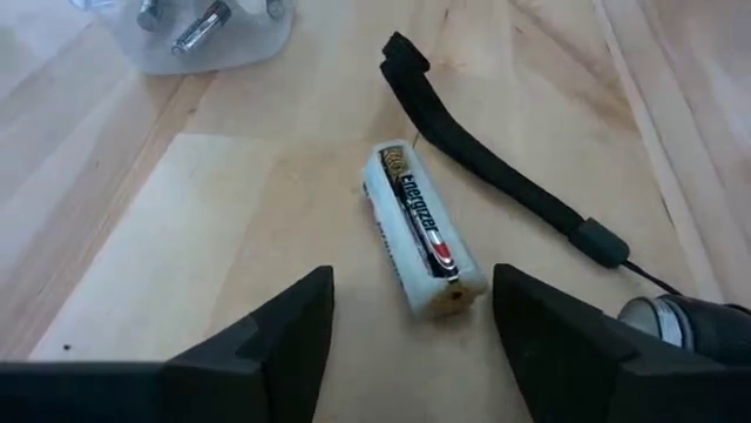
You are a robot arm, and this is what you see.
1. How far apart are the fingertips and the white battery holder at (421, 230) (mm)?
15
